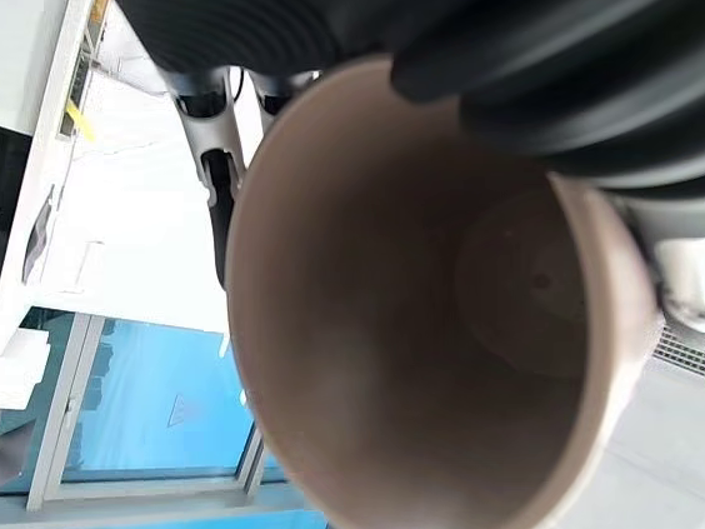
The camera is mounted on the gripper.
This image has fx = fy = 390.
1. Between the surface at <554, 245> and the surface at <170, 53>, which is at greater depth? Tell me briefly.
The surface at <554, 245>, I'd say.
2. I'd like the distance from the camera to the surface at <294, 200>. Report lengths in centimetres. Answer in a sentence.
That's 11.6 centimetres.
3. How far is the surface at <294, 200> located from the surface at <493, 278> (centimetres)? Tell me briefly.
About 7.6 centimetres apart.
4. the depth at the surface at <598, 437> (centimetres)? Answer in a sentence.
I'd say 6.9 centimetres.
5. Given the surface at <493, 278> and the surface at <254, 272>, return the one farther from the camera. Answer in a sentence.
The surface at <493, 278> is deeper.
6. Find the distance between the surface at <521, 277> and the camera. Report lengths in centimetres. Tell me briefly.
Maybe 13.4 centimetres.
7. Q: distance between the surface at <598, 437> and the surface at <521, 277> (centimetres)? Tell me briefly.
Around 7.2 centimetres, point to point.
